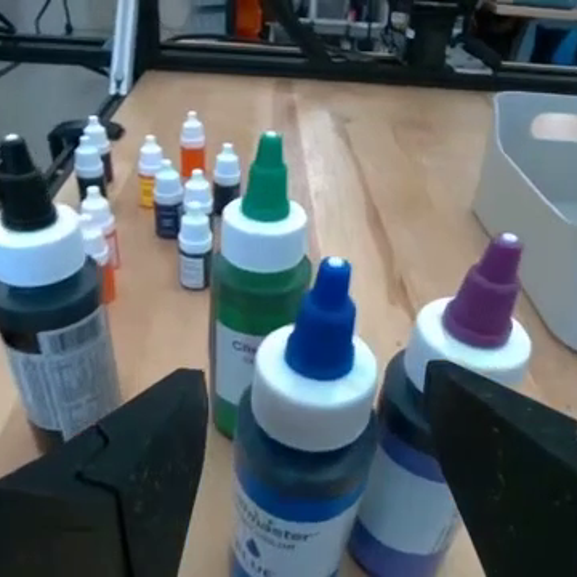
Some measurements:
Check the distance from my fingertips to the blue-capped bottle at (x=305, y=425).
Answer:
about 0.010 metres
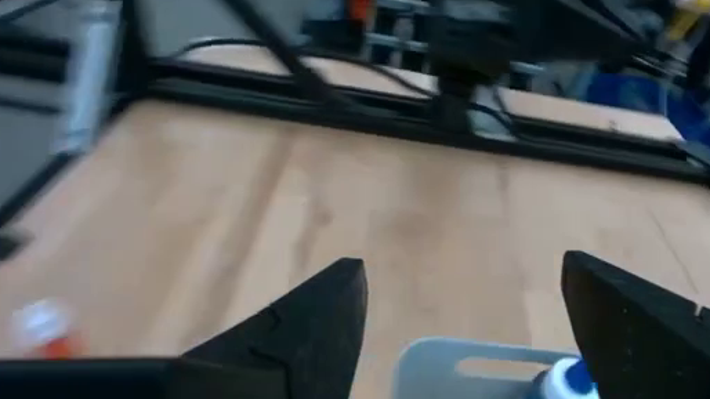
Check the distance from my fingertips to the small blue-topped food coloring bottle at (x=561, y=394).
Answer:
about 0.156 metres
